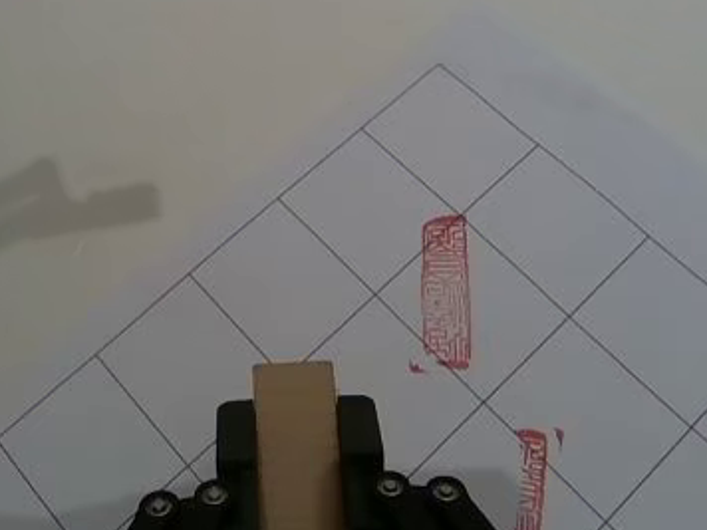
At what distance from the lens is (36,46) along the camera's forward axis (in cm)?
23.4

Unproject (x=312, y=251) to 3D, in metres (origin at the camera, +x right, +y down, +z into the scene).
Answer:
(-0.011, -0.004, 0.214)

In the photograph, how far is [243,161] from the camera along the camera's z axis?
0.222 meters

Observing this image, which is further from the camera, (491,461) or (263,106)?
(263,106)

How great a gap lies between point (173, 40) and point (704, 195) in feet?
0.520

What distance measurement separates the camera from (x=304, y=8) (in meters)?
0.238

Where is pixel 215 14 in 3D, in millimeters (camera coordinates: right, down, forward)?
(-43, -78, 237)

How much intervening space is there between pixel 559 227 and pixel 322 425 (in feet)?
0.296

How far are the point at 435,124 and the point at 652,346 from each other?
0.082 meters

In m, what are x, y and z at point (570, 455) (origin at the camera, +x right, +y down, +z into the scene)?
(0.053, 0.046, 0.199)

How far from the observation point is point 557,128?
0.226 meters

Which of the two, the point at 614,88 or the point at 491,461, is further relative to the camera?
the point at 614,88

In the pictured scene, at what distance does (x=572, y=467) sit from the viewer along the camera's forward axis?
0.198 m

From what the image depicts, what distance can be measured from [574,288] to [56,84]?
6.36 inches

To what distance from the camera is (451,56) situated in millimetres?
233

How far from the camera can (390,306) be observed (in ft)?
0.686

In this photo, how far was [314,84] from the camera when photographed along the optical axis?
23.0 cm

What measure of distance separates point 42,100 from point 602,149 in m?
0.164

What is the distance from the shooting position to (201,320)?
20.7cm

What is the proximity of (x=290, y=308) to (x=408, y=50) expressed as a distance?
0.086m
